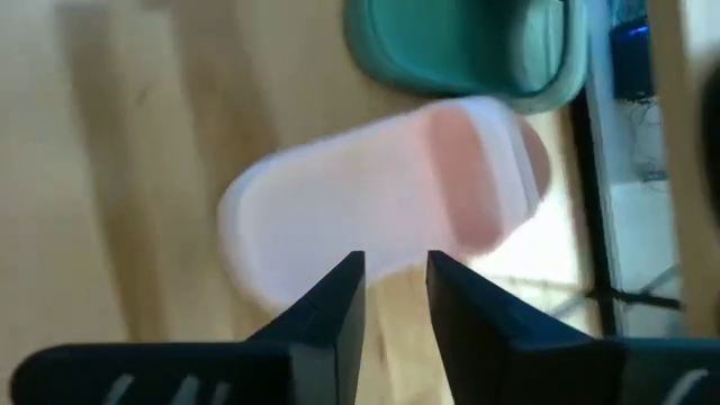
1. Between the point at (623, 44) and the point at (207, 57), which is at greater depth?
Probably the point at (623, 44).
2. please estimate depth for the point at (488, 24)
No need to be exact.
I'd say 274 mm.
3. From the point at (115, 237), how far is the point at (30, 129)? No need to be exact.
I get 50 mm.
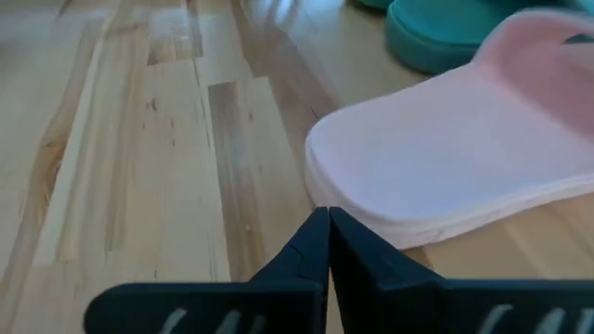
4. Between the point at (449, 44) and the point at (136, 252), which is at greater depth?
Probably the point at (449, 44).
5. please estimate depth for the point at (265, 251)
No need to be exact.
I'd say 136 mm.
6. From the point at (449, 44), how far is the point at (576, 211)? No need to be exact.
I get 125 mm.
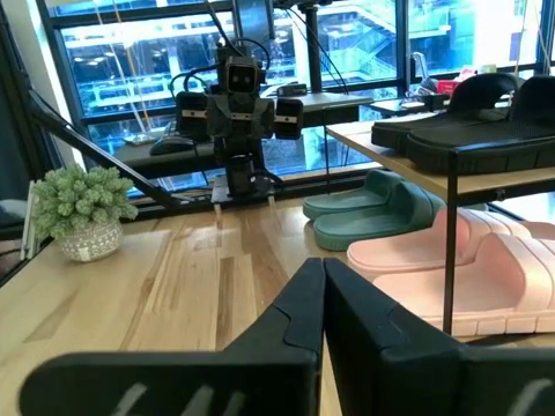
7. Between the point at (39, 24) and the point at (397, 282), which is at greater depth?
Probably the point at (39, 24).
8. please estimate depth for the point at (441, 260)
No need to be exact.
I'd say 431 mm.
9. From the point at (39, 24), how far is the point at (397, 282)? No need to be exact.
I get 4196 mm.
